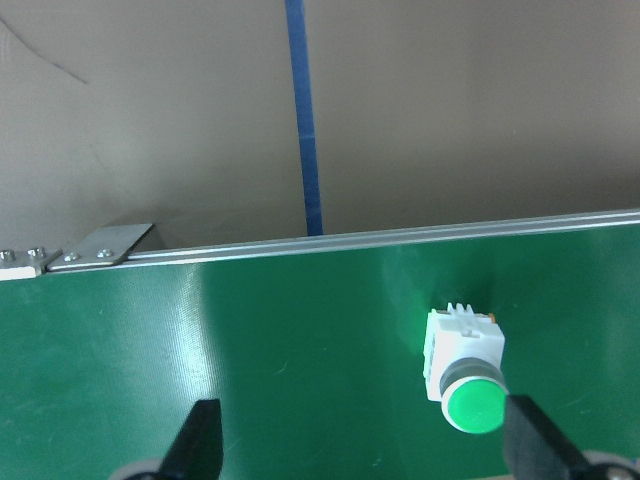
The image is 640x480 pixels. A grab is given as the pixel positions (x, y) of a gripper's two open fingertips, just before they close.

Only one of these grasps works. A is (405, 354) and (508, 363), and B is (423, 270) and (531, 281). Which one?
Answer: A

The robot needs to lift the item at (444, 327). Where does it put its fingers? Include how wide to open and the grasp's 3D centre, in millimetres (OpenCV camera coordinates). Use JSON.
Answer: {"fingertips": [[387, 366], [526, 350]], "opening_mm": 71, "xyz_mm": [66, 60, 231]}

